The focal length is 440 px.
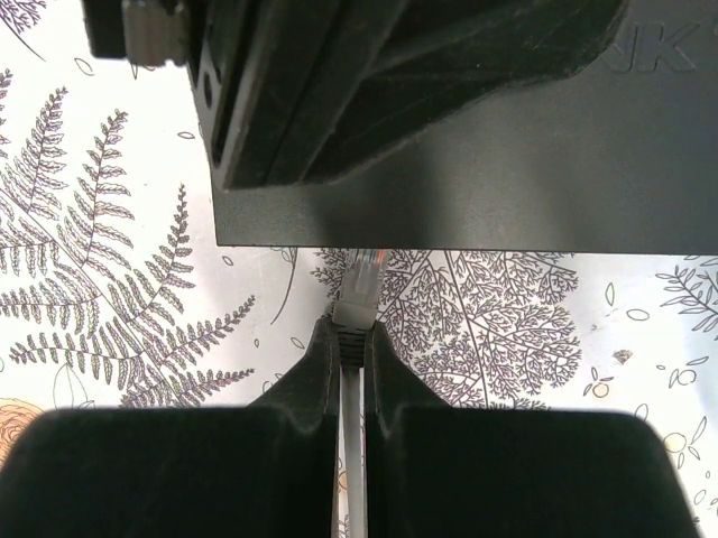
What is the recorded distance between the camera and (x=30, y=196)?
0.147 m

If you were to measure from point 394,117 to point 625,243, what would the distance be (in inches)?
3.15

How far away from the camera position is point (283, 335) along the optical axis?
0.510 feet

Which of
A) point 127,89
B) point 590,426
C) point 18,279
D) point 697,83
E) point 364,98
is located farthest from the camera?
point 18,279

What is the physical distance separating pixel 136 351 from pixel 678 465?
0.203 meters

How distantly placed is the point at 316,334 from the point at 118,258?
0.079m

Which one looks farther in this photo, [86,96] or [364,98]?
[86,96]

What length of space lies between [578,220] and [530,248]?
0.014 meters

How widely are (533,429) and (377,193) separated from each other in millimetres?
87

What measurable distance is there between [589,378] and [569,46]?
11.5cm

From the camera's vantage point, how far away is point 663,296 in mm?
142

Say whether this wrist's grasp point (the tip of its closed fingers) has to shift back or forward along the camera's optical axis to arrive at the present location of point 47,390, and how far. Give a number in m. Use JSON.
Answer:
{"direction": "forward", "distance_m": 0.020}

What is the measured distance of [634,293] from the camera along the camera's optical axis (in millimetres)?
143

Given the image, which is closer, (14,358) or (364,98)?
(364,98)

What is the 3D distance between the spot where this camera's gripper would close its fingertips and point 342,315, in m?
0.018

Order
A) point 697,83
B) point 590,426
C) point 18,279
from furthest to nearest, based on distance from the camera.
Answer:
1. point 18,279
2. point 697,83
3. point 590,426

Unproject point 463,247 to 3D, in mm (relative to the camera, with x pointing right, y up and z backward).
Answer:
(28, 7, -117)

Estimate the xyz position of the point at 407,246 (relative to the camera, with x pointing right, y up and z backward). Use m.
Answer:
(0.013, 0.007, -0.117)

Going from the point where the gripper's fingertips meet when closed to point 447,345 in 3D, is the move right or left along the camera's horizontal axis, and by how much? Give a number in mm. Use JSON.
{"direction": "right", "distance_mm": 32}

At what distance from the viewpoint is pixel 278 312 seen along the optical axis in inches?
6.03

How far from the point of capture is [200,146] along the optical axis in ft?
0.456

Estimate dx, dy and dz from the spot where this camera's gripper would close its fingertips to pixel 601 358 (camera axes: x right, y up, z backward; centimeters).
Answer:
(8.4, -1.0, -0.1)

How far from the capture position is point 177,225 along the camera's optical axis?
147 millimetres

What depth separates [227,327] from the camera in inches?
6.15

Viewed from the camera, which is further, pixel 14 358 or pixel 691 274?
pixel 14 358

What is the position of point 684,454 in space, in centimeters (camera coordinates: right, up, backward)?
(11.8, -6.6, -15.8)

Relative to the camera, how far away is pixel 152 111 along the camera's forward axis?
0.449ft
